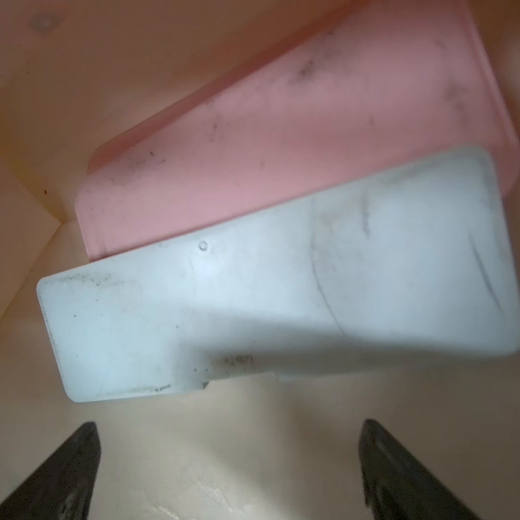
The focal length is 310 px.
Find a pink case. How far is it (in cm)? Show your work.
Location: (383, 94)
Edge pixels: (128, 147), (498, 88)
Size in the image = sqrt((498 - 128)^2 + (147 - 88)^2) = 375 px
Physical size ≈ 16.6 cm
Depth = focal length * physical size / size in the image = 310 * 16.6 / 375 = 13.7 cm
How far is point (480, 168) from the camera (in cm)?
10.0
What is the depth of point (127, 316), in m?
0.145
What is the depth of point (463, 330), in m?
0.108
